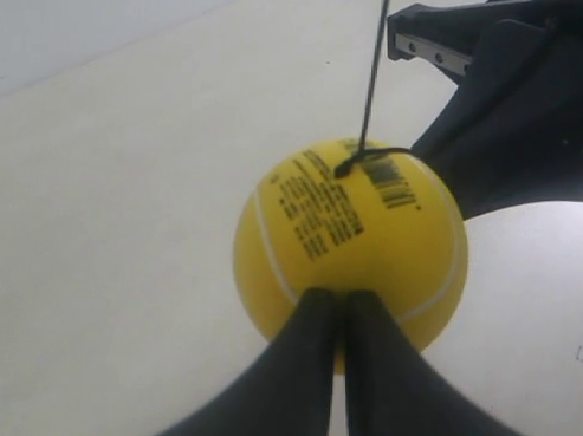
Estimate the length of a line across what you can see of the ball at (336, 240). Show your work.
Actual size ≈ 5.8 cm
Edges: (235, 233), (466, 250)
Size in pixels = √((466 - 235)² + (250 - 233)²) = 232 px
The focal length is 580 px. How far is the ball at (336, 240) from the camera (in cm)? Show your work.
Depth = focal length · actual size / size in pixels = 580 · 5.8 / 232 = 14.5 cm
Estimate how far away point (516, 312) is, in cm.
35.0
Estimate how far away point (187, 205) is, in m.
0.412
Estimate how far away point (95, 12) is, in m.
0.571
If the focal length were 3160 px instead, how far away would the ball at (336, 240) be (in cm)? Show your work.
Depth = focal length · actual size / size in pixels = 3160 · 5.8 / 232 = 79.0 cm
